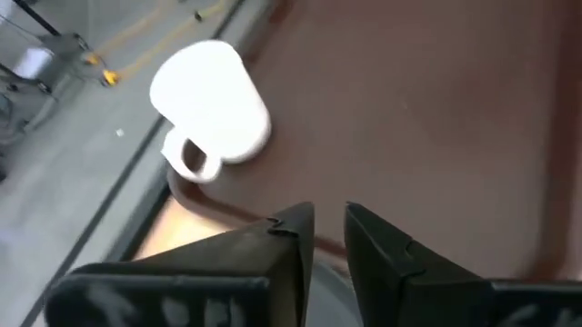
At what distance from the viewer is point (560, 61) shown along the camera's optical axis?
0.862 ft

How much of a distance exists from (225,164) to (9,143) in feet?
9.73

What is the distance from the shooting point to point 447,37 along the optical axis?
319 millimetres

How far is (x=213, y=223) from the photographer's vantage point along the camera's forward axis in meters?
0.29

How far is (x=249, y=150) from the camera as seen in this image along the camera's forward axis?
1.000 feet

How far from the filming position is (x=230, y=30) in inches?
82.06

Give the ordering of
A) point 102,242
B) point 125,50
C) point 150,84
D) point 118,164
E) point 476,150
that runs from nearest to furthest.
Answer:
point 476,150 → point 102,242 → point 118,164 → point 150,84 → point 125,50

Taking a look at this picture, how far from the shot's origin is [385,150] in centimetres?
27.5

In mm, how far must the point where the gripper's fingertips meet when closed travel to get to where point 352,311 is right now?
128

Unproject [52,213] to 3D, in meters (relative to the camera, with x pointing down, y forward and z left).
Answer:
(0.284, 1.769, 1.466)

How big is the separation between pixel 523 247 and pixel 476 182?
5.6cm

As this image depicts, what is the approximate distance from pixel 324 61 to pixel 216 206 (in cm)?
21.3

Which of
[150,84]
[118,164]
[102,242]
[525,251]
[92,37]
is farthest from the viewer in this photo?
[92,37]

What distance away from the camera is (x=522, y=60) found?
0.28 m

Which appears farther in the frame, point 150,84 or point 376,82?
point 150,84

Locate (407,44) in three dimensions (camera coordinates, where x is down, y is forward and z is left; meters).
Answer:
(-0.139, 0.332, -0.130)

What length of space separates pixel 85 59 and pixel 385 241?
10.793ft

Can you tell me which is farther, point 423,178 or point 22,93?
point 22,93

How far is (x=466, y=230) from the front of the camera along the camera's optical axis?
221 millimetres

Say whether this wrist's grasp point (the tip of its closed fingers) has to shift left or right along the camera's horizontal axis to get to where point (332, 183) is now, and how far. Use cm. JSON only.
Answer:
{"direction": "right", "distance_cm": 2.6}

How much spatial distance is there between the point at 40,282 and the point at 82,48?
2129 millimetres

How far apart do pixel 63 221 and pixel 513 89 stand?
2150mm

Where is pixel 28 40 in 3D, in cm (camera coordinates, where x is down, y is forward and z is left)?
(-126.0, 291.6, 264.8)

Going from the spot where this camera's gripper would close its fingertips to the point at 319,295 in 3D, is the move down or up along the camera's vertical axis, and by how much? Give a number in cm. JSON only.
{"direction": "down", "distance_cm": 7.6}

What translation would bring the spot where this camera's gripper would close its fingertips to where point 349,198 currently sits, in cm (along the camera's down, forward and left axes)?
(0.9, 15.2, -4.0)

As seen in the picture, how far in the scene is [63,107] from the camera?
2.33 m

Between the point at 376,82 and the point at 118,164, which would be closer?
the point at 376,82
